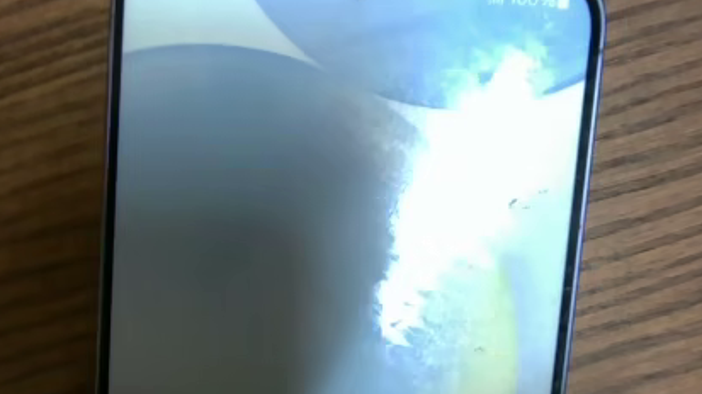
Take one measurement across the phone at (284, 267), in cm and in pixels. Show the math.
Actual size ~ 7.5 cm
Edge pixels: (104, 260), (574, 280)
Apparent size = sqrt((574 - 104)**2 + (280 - 260)**2) = 470 px
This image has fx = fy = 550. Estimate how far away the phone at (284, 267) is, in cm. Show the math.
Depth = focal length * actual size / apparent size = 550 * 7.5 / 470 = 8.8 cm
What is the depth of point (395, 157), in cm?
8.4
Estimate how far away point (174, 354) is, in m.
0.087
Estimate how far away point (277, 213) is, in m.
0.084
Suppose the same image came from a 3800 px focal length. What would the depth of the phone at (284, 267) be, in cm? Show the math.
Depth = focal length * actual size / apparent size = 3800 * 7.5 / 470 = 60.6 cm
